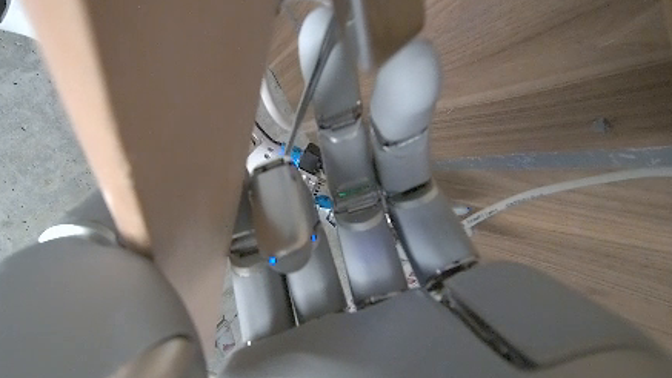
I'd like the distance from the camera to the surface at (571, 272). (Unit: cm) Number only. 47.9
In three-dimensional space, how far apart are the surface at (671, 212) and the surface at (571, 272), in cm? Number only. 14.8
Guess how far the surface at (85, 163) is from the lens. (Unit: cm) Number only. 68.5
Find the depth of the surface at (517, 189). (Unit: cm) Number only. 47.4
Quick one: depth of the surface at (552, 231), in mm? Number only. 464
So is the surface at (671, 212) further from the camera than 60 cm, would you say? nope
